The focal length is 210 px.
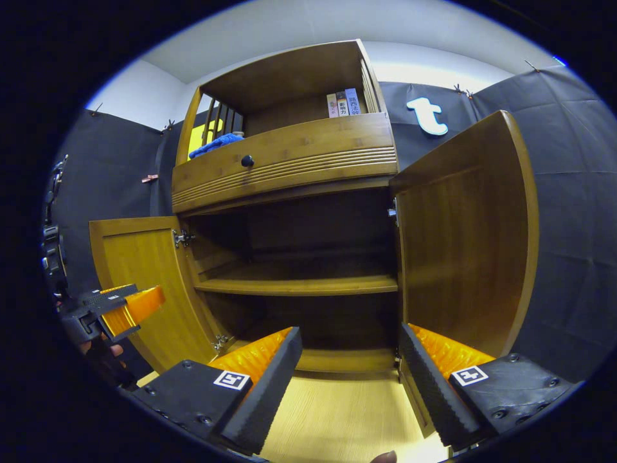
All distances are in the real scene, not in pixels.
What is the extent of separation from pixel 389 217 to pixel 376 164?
11.4 cm

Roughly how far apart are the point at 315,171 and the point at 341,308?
25.17 inches

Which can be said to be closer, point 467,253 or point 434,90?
point 467,253

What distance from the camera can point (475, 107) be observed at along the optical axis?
0.709 meters

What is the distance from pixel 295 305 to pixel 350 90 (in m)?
0.976

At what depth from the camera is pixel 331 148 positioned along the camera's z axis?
0.356m

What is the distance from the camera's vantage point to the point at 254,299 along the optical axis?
2.636 ft

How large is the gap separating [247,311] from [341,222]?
21.34 inches

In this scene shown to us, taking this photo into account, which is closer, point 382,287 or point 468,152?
point 468,152

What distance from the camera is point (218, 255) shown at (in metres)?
0.651

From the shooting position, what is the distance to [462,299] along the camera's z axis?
130 mm

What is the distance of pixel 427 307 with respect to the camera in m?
0.217

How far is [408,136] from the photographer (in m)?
0.822

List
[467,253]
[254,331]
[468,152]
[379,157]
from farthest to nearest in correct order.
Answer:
[254,331] > [379,157] > [467,253] > [468,152]

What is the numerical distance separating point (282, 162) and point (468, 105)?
1275 mm

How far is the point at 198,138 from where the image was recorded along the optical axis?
0.902m

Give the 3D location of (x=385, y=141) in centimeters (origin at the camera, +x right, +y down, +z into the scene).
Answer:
(13.6, -19.3, 32.7)

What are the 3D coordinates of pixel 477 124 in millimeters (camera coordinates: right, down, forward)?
(100, -79, 78)

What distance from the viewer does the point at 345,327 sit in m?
0.665

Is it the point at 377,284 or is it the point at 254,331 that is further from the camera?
the point at 254,331

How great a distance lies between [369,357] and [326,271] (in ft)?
1.056

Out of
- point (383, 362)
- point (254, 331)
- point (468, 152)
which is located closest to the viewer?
point (468, 152)

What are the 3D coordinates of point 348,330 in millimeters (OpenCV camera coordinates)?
(129, 399, 642)
